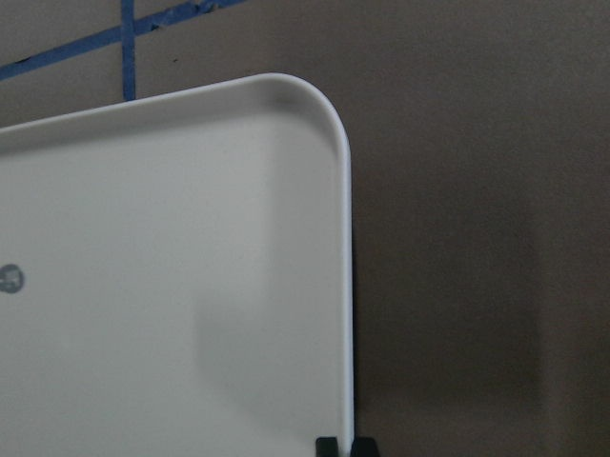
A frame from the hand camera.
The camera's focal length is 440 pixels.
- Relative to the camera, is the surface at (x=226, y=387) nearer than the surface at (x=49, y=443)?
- yes
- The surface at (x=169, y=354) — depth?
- Looks like 20.8 cm.
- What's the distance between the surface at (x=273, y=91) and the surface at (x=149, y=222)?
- I'd say 8.8 cm.
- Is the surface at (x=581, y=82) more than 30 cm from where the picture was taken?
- no
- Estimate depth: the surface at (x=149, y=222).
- That's 21.7 cm.
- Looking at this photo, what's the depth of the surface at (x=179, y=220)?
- It's 21.1 cm away.
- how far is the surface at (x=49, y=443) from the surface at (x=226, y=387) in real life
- Estimated: 11.3 cm.
